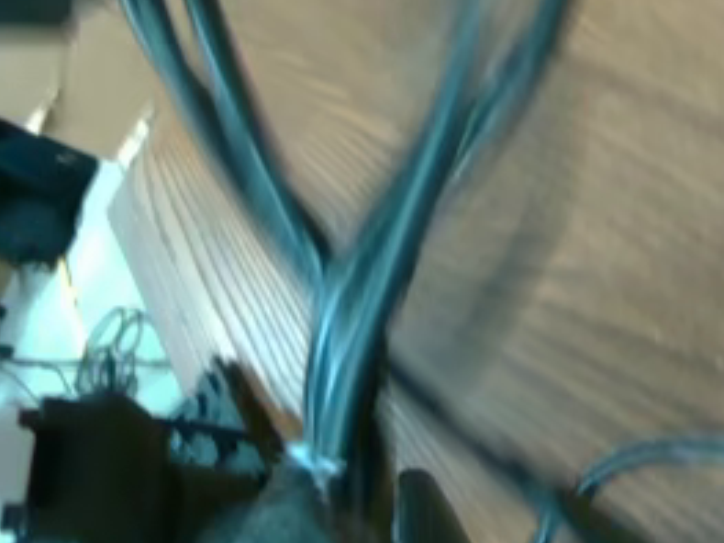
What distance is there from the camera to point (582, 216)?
1.425 ft

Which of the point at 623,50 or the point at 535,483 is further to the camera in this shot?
the point at 623,50

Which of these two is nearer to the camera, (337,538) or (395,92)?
(337,538)

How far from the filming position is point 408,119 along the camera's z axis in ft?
1.880

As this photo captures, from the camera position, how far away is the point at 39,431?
0.443 m

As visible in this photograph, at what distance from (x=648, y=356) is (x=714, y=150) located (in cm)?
9.5

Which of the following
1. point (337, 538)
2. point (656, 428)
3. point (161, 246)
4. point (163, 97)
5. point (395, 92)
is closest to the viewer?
point (337, 538)

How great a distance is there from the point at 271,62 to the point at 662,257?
1.531ft

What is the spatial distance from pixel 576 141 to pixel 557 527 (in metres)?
0.187

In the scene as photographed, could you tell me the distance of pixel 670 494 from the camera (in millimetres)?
356

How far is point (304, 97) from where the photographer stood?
0.700 meters

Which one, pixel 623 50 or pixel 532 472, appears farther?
pixel 623 50

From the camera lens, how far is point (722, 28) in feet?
1.313

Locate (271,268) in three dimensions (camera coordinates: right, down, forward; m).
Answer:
(-0.065, -0.003, 0.653)

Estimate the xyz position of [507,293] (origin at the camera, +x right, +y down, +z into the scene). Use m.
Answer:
(0.075, 0.010, 0.460)

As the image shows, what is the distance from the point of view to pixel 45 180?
3229 mm

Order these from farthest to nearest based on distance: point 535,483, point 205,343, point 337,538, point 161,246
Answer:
point 161,246 → point 205,343 → point 535,483 → point 337,538

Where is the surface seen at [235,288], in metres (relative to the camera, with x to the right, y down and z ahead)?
(-0.096, 0.011, 0.688)

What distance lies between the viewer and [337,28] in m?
0.694

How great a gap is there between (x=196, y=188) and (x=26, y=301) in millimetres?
2930

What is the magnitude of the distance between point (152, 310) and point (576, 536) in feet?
1.623

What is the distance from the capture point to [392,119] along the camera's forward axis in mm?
591

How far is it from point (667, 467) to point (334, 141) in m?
0.358
